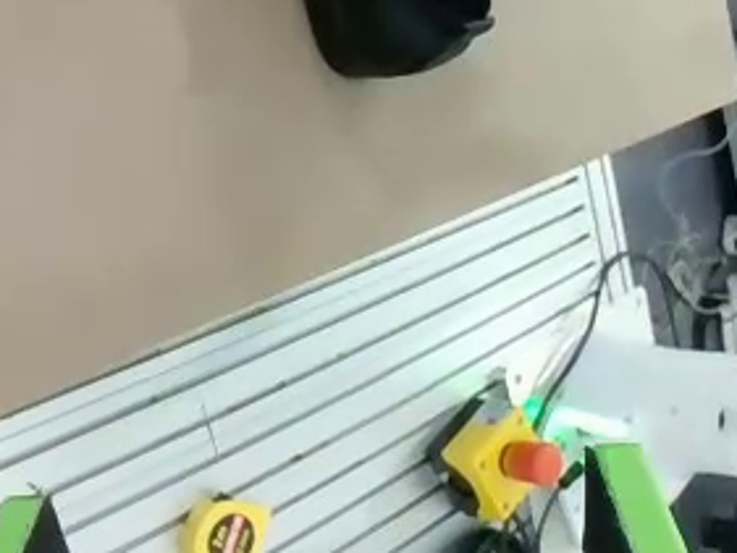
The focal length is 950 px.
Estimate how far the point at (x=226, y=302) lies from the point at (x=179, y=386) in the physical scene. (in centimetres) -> I'd say 16.3 centimetres.
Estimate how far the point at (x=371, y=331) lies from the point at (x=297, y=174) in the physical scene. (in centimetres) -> I'd say 25.1 centimetres.
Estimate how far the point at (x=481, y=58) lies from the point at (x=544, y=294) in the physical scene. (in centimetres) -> I'd say 32.4 centimetres.
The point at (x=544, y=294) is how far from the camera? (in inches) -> It's 36.0 inches away.
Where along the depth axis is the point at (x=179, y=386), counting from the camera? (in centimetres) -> That's 66.1 centimetres.
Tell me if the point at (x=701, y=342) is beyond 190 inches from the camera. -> Nope
